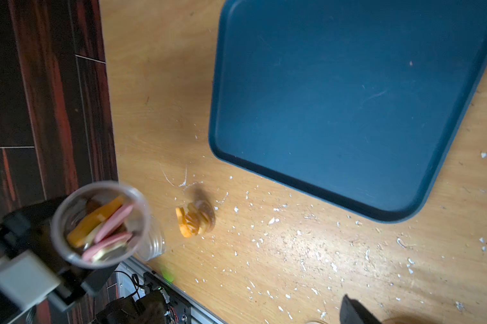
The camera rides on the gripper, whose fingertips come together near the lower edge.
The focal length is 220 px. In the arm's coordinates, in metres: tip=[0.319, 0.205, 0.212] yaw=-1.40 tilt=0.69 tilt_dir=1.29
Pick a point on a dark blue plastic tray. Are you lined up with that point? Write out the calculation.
Dark blue plastic tray: pixel (346, 83)
Where the gripper would land, going straight down: (351, 213)
Offset right in the picture: about -0.018 m
Offset up in the picture: about 0.134 m
Picture right, in the arm's axes = (cos(yaw), sin(yaw)) = (cos(-1.40), sin(-1.40)) = (0.170, -0.985)
Picture up, in the arm's axes = (-sin(yaw), cos(yaw)) = (0.985, 0.170)
Move = offset right * picture right + offset up * picture up = -0.018 * (0.170, -0.985) + 0.134 * (0.985, 0.170) = (0.129, 0.041) m
New position = tip + move = (0.319, 0.205) + (0.129, 0.041) = (0.448, 0.246) m
Distance to move = sqrt(0.129^2 + 0.041^2) = 0.135 m
Lined up (within 0.02 m)? 0.135 >= 0.02, so no
